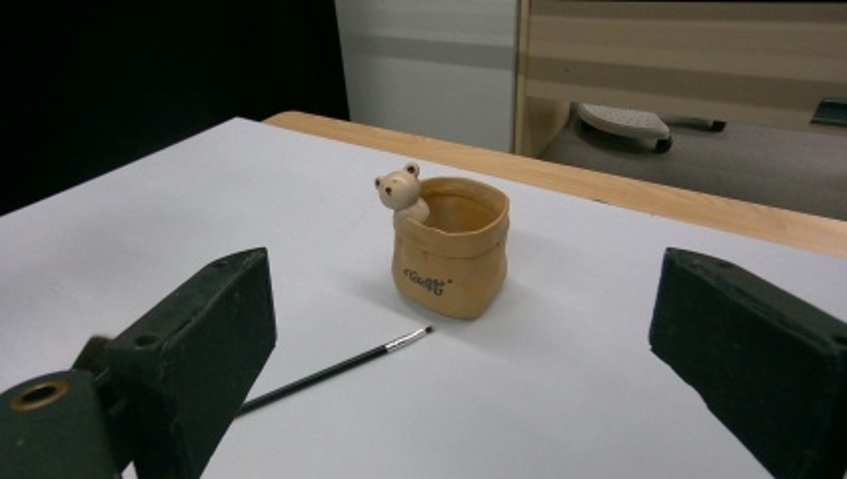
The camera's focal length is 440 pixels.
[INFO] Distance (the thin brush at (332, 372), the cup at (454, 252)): 11 cm
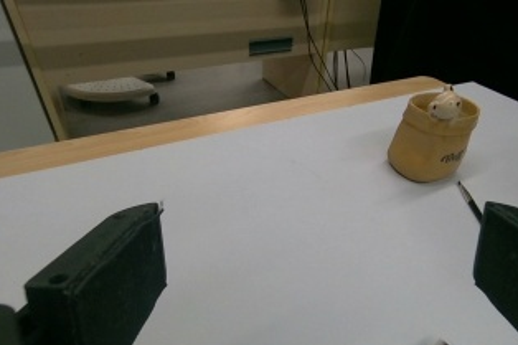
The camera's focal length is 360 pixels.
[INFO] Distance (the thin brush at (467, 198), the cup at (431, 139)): 8 cm
